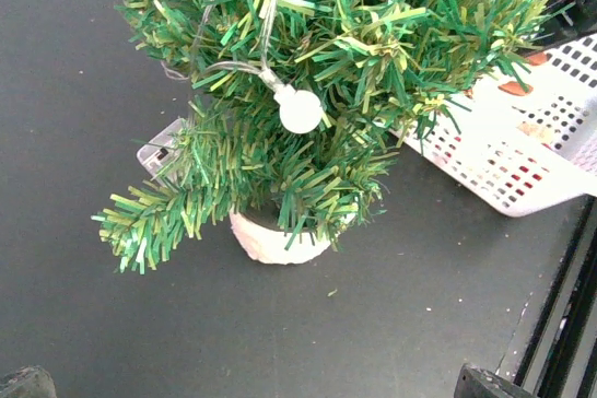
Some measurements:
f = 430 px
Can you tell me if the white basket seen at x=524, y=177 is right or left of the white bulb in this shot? right
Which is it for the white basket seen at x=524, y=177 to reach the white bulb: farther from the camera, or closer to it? closer
